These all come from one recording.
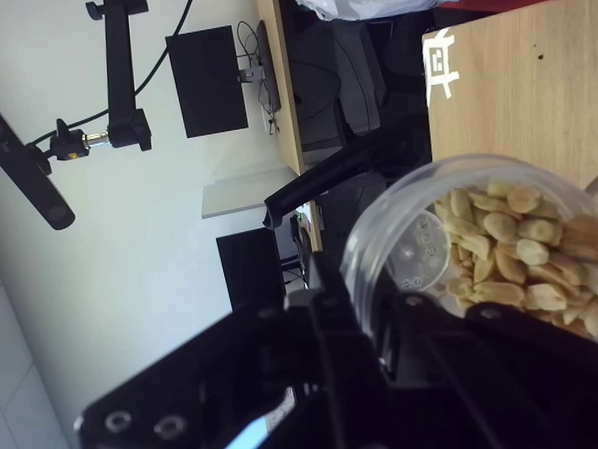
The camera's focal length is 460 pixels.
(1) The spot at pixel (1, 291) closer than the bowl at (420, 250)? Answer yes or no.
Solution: no
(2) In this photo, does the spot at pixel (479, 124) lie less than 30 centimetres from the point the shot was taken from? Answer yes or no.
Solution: no
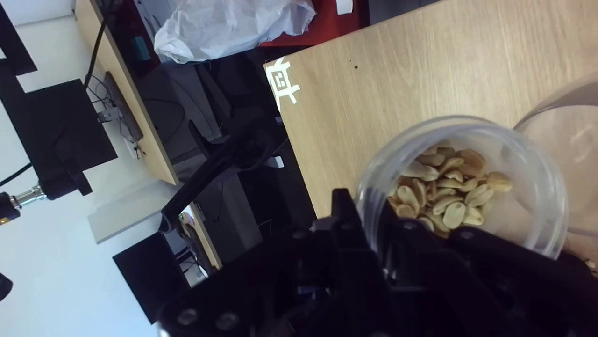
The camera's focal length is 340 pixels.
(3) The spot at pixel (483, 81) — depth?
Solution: 43 centimetres
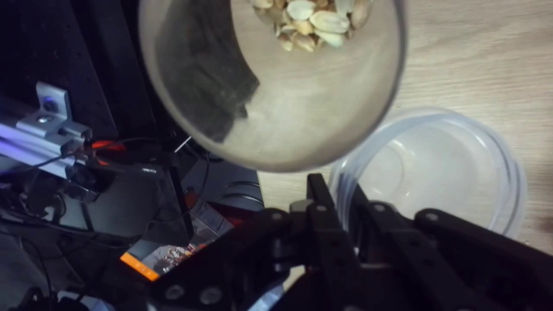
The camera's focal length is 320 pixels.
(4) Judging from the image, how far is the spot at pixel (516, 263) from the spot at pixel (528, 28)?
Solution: 23 centimetres
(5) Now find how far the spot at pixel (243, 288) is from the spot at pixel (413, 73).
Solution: 25 centimetres
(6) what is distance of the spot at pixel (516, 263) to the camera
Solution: 10 centimetres
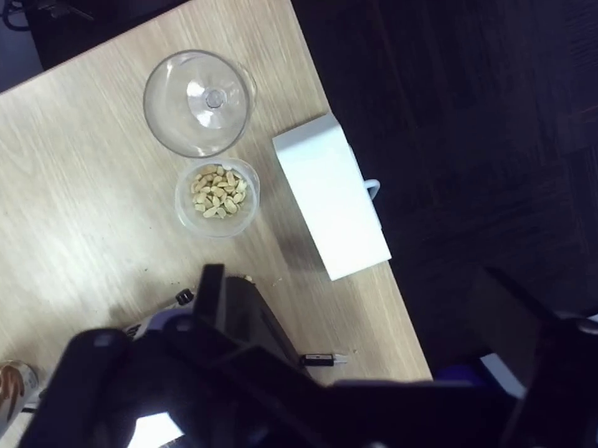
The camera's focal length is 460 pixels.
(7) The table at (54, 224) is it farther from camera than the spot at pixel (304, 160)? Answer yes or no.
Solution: yes
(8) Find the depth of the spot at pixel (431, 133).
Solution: 144 centimetres
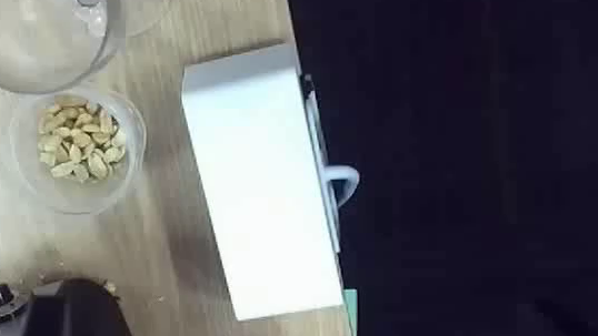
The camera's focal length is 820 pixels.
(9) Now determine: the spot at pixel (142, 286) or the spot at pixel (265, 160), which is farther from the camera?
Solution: the spot at pixel (142, 286)
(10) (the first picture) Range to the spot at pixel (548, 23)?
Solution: 50 centimetres
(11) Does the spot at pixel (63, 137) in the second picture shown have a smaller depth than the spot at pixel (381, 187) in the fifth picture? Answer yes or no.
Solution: no
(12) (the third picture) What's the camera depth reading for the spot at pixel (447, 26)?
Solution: 25 centimetres
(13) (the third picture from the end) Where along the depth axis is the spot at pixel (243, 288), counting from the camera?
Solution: 10 centimetres
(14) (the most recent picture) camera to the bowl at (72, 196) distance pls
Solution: 61 centimetres
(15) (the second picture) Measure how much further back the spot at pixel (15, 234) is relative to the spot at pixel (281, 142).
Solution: 44 centimetres
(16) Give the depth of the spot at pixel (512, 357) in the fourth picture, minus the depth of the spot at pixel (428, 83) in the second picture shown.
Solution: -36 centimetres
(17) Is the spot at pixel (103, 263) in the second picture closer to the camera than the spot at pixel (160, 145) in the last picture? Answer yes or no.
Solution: no
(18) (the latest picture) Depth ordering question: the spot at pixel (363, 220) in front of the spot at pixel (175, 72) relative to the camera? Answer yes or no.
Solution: no
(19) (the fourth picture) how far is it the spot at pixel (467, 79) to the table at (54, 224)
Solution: 123 centimetres
